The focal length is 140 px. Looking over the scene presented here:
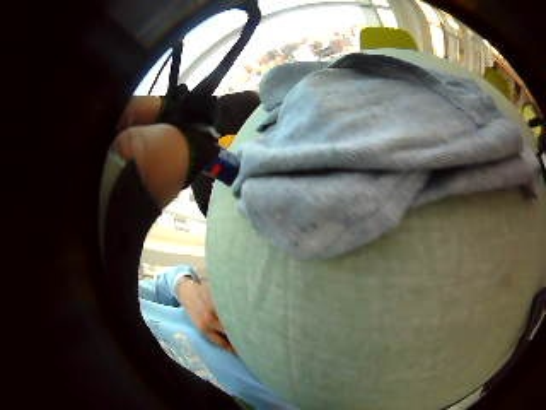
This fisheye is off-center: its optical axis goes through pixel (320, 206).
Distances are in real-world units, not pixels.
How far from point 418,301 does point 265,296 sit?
15.4 cm

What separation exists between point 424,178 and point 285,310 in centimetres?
17.1

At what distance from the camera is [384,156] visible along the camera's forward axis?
0.256 ft

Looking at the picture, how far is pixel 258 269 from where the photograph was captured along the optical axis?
0.482 feet

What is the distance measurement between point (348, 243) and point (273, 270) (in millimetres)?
92

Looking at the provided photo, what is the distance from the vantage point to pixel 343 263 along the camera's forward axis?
0.347 feet

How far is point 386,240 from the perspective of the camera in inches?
3.82

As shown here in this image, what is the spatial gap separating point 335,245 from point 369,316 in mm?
67

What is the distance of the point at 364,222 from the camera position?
0.298ft

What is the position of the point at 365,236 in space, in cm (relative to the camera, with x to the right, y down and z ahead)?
(3.2, 2.1, 9.3)

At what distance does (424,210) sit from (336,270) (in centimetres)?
8.5

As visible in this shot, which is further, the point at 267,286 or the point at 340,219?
the point at 267,286

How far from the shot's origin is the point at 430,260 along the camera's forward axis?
0.077 metres

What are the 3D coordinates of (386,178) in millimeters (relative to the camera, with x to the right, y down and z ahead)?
(43, -18, 84)

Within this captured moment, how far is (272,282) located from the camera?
0.133 meters

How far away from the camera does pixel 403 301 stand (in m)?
0.076

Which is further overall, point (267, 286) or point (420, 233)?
point (267, 286)

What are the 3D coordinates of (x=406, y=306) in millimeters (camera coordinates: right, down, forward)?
(65, 75, 73)

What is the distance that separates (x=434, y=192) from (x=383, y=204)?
41mm

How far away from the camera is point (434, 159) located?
65 mm

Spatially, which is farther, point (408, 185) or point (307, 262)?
point (307, 262)
